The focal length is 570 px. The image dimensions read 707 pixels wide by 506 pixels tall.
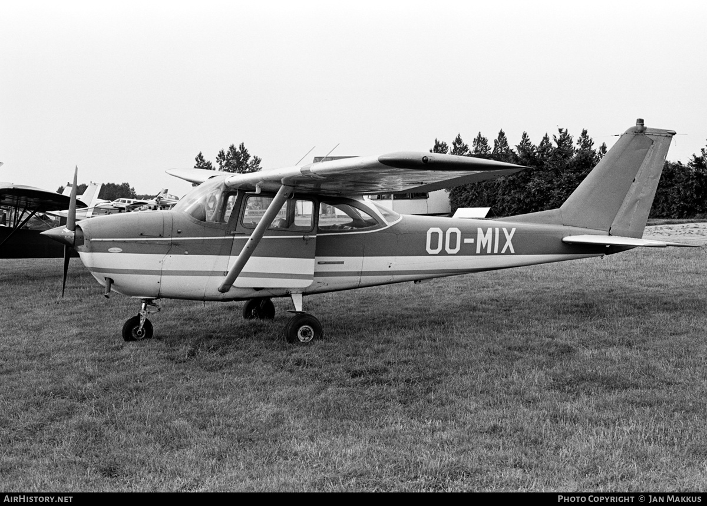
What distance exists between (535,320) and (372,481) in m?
5.12

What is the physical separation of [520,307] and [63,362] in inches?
252

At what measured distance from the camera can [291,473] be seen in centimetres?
354

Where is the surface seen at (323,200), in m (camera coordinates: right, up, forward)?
(-0.39, 0.68, 7.31)

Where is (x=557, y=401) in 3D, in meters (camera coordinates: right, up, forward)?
(1.70, -1.24, 4.74)

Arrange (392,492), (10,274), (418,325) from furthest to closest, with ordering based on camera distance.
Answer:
(10,274), (418,325), (392,492)

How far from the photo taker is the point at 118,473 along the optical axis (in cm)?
358

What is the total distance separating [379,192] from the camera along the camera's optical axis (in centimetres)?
724

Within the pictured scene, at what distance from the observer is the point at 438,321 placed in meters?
8.11

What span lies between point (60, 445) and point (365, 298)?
6521 millimetres

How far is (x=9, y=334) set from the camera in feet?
24.6

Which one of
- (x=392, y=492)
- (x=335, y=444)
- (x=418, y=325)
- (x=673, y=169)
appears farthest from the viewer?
(x=673, y=169)

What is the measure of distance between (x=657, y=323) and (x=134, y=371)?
6434 millimetres

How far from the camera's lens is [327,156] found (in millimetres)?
6426

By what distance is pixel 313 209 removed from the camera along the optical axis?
23.7 feet

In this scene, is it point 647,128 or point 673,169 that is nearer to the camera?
point 647,128

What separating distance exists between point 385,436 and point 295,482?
916 mm

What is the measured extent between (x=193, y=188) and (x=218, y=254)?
1141 mm

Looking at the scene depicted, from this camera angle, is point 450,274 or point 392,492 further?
point 450,274

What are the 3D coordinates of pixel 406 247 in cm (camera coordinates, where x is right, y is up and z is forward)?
(72, 7, 776)

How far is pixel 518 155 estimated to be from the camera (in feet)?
135

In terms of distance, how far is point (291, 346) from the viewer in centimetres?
677

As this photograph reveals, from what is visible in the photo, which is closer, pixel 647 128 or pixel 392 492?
pixel 392 492
